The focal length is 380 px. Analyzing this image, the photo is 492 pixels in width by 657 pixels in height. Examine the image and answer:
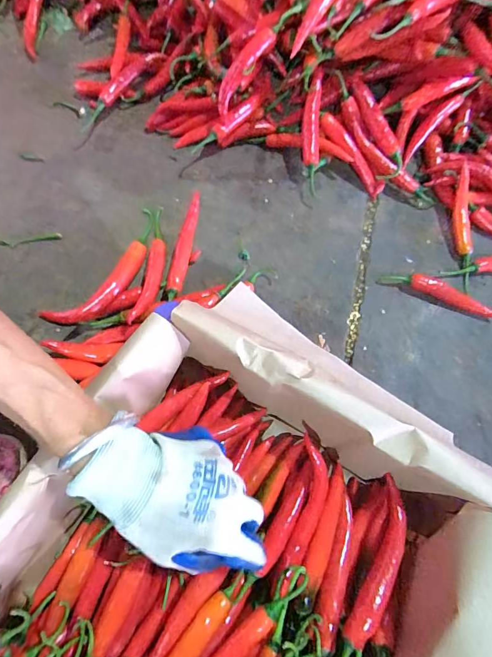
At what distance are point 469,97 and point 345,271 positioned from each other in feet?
0.872

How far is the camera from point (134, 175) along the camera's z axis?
53.6 centimetres

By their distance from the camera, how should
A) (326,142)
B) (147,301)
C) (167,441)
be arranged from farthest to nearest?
1. (326,142)
2. (147,301)
3. (167,441)

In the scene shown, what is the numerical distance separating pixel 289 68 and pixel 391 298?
0.336 metres

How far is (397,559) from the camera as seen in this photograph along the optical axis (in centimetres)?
32.1

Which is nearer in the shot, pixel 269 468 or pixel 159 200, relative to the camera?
pixel 269 468

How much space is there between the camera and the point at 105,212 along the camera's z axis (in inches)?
20.38

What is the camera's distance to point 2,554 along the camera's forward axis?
0.284 m

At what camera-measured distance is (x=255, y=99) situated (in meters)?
0.533

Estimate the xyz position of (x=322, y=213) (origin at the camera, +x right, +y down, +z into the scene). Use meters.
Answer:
(0.101, -0.152, 0.522)

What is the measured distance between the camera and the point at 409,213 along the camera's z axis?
52.4cm

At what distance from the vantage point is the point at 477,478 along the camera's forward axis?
0.286 metres

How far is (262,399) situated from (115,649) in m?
0.252

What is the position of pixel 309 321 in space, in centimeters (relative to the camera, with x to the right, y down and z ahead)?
(7.7, -0.7, 47.3)

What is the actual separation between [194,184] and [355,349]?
12.04 inches

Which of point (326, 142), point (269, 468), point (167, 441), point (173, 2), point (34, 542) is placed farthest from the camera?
point (173, 2)

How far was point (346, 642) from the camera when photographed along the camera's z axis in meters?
0.292

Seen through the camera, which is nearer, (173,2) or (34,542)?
(34,542)

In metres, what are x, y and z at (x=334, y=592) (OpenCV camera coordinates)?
(0.076, 0.226, 0.321)

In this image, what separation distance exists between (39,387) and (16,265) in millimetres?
312

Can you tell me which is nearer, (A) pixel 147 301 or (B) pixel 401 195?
(A) pixel 147 301

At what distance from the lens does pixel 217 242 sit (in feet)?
1.665

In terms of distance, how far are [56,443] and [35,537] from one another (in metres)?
0.134
